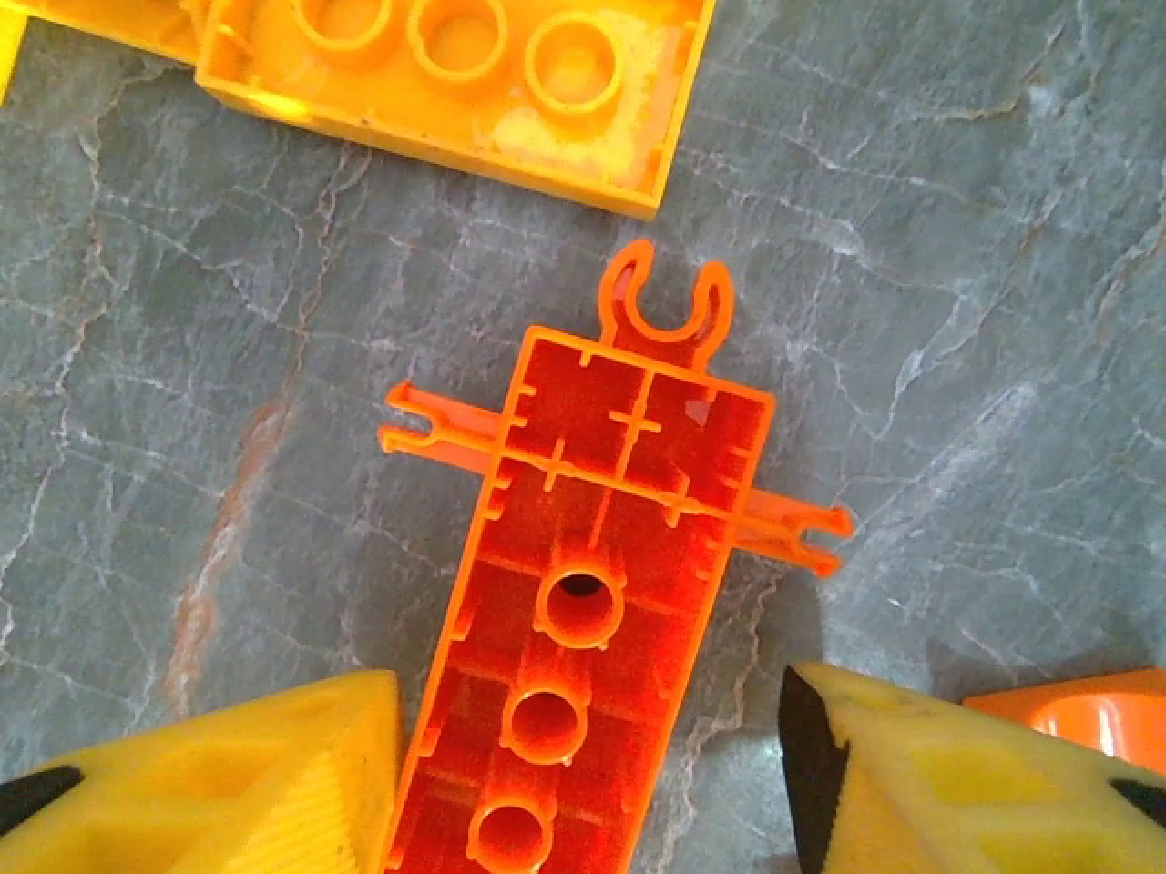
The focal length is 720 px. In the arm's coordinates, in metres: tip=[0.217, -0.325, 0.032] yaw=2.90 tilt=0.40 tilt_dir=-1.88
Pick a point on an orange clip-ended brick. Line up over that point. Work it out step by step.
Orange clip-ended brick: at (593, 621)
Where the gripper would land: (583, 703)
Offset right in the picture: about 0.001 m
Offset up in the picture: about 0.011 m
Picture right, in the arm's axes = (cos(yaw), sin(yaw)) = (cos(2.90), sin(2.90)) = (-0.971, 0.239)
Picture up, in the arm's axes = (-sin(yaw), cos(yaw)) = (-0.239, -0.971)
Move = offset right * picture right + offset up * picture up = 0.001 * (-0.971, 0.239) + 0.011 * (-0.239, -0.971) = (-0.004, -0.010) m
Goal = tip + move = (0.217, -0.325) + (-0.004, -0.010) = (0.213, -0.335) m
Distance to move = sqrt((-0.004)^2 + (-0.010)^2) = 0.011 m
Lined up to begin with (within 0.02 m)? 0.011 < 0.02, so yes
